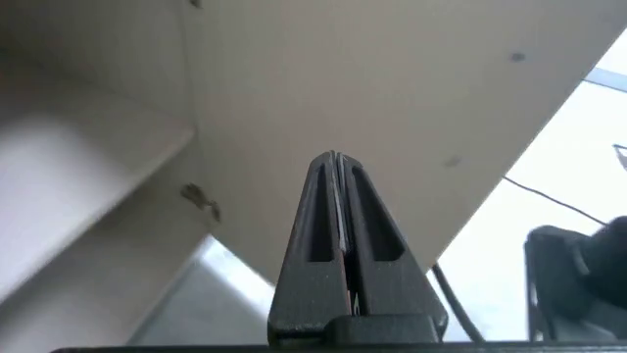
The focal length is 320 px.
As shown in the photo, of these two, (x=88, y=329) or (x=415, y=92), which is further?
(x=88, y=329)

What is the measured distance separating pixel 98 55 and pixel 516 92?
623mm

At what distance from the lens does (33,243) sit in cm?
35.4

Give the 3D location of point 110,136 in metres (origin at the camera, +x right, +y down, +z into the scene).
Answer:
(-0.319, -0.067, 0.496)

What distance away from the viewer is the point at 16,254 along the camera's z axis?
0.342 m

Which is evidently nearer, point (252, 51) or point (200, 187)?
point (252, 51)

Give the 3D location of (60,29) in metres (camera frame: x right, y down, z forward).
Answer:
(-0.442, -0.260, 0.550)

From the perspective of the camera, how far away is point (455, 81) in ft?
0.996

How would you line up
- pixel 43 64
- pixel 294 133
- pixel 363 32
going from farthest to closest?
pixel 43 64 → pixel 294 133 → pixel 363 32

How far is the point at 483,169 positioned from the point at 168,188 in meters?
0.662

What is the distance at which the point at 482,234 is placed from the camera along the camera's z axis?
42.24 inches

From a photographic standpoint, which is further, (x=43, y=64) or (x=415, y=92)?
(x=43, y=64)

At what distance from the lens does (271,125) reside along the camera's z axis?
1.530 ft

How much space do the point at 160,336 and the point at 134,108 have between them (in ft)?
1.622

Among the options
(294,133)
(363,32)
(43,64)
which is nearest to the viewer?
(363,32)

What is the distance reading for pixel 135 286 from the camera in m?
0.623

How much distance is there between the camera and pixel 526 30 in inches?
9.90

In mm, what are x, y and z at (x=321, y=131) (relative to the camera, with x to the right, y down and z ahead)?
(11, -64, 429)

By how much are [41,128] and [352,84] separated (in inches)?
18.86

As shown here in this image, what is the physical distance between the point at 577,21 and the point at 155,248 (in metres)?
0.747

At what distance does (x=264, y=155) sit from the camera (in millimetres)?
516

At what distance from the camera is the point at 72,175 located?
0.431 m

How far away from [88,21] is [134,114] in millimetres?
155
